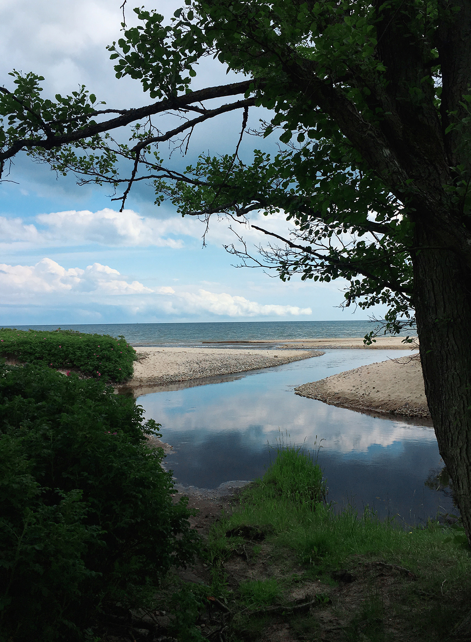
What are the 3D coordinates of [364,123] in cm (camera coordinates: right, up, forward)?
(103, 158, 327)

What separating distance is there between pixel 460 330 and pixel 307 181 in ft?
6.23

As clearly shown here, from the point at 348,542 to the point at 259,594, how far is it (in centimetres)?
158

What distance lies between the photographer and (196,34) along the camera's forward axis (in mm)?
3389

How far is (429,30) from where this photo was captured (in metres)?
3.63

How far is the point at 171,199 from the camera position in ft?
22.1

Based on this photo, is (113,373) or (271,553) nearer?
(271,553)

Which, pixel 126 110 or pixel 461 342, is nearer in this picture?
pixel 461 342

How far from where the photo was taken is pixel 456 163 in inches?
131

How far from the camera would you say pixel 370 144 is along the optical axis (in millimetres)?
3252

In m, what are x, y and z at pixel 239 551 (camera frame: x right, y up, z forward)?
(0.05, -2.98, 5.29)

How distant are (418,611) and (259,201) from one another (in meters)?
4.71

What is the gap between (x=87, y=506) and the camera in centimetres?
286

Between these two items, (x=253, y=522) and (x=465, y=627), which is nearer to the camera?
(x=465, y=627)

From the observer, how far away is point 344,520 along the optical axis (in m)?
5.86

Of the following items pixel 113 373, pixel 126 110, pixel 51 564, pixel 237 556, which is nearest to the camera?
pixel 51 564

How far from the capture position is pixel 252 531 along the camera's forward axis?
5801mm

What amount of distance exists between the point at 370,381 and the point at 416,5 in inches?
647

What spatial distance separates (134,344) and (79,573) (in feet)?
183

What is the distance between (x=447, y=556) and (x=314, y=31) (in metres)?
5.60

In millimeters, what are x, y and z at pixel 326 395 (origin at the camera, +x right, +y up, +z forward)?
(3984, -3263, 17875)

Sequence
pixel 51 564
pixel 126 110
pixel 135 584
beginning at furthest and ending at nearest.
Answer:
pixel 126 110
pixel 135 584
pixel 51 564

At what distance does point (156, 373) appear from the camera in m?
22.9
